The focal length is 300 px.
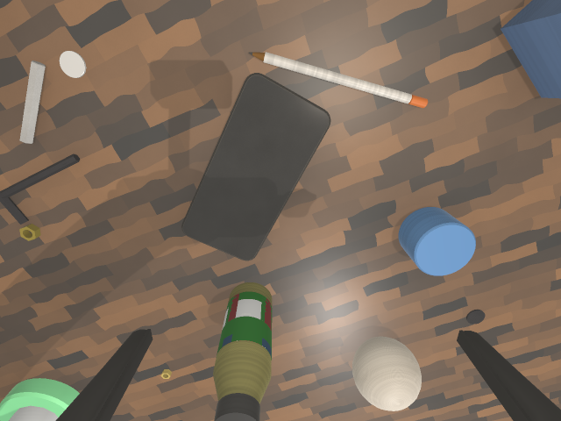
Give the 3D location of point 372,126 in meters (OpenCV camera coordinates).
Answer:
(0.075, -0.069, 0.243)

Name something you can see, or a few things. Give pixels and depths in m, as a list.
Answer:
- phone [254, 167]: 0.245 m
- coin [72, 64]: 0.220 m
- pen [340, 79]: 0.222 m
- ball [387, 374]: 0.275 m
- hex key [31, 182]: 0.249 m
- bottle [244, 353]: 0.219 m

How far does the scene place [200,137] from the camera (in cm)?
24.3

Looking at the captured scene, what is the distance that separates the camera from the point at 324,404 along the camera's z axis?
372mm

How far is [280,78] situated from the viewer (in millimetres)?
228

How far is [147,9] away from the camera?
209 mm

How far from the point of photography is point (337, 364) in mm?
345

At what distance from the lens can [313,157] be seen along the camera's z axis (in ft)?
0.825

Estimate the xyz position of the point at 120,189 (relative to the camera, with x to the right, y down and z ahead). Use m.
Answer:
(-0.140, -0.019, 0.259)

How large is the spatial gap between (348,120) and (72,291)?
31.3cm

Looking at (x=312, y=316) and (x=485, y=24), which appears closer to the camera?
(x=485, y=24)

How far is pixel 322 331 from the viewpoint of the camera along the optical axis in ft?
1.068

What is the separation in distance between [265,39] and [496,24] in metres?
0.169

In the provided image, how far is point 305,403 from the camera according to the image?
14.56 inches

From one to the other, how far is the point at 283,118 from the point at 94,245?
0.212 metres

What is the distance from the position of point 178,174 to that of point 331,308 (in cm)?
20.4

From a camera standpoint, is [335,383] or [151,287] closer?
[151,287]

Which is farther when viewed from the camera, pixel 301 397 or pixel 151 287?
pixel 301 397
